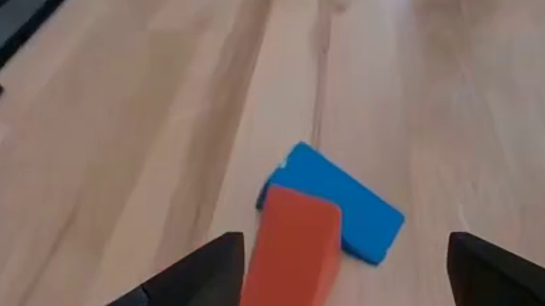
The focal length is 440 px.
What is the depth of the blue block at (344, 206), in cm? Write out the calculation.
Actual span ≈ 5.9 cm
Edges: (274, 171), (397, 233)
Apparent span = √((397 − 274)² + (233 − 171)²) = 138 px
Distance = focal length × actual span ÷ apparent span = 440 × 5.9 ÷ 138 = 18.8 cm
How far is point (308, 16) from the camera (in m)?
0.321
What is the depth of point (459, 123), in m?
0.236
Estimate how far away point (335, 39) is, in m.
0.299
